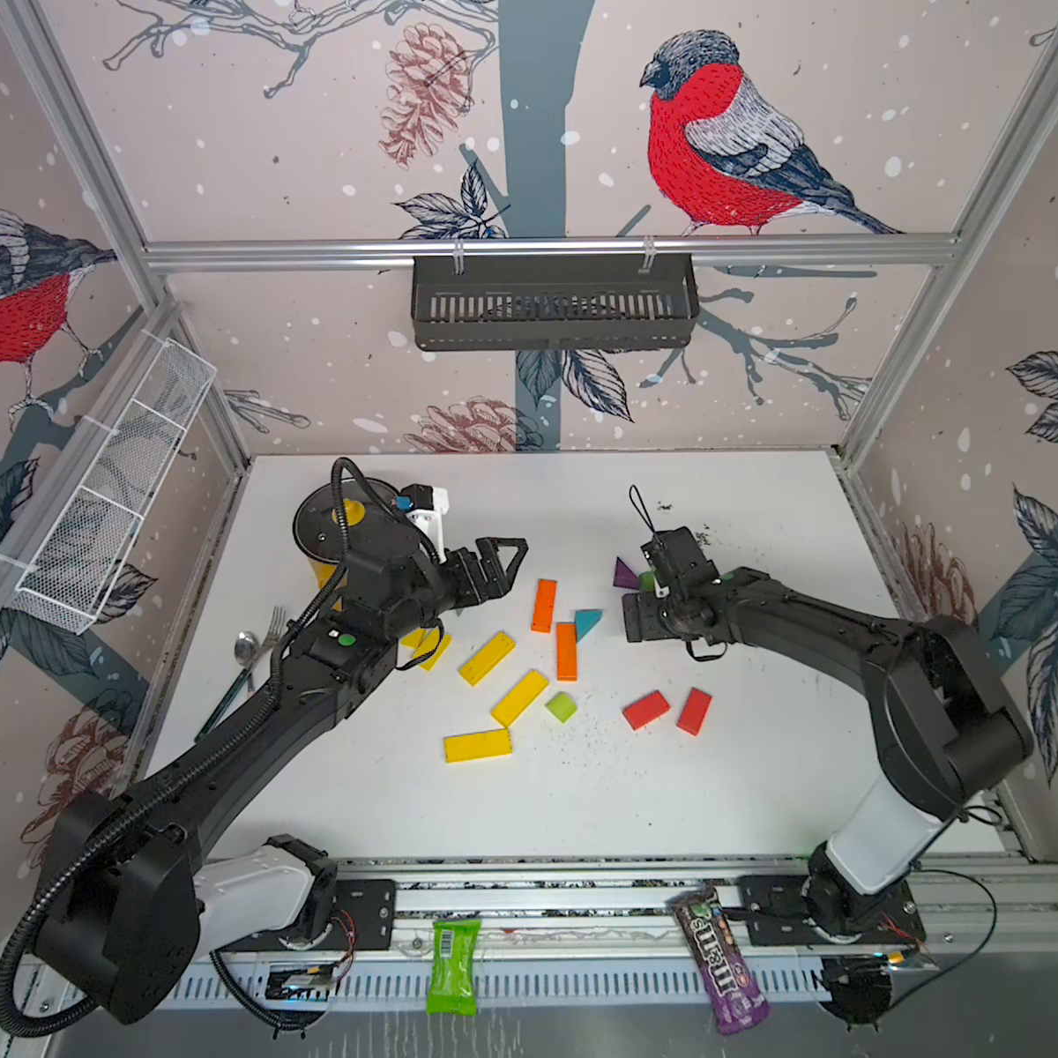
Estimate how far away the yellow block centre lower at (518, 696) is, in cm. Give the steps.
Opposite edges: (494, 720), (542, 672)
Actual span ≈ 9.6 cm
Span in pixels = √((542 - 494)² + (720 - 672)²) = 68 px
Focal length ≈ 640 px
Distance = focal length · actual span / span in pixels = 640 · 9.6 / 68 = 90.4 cm
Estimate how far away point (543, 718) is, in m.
0.90
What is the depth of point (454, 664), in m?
0.96
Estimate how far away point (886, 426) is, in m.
1.18
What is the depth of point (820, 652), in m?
0.57
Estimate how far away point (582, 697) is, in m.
0.92
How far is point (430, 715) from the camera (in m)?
0.91
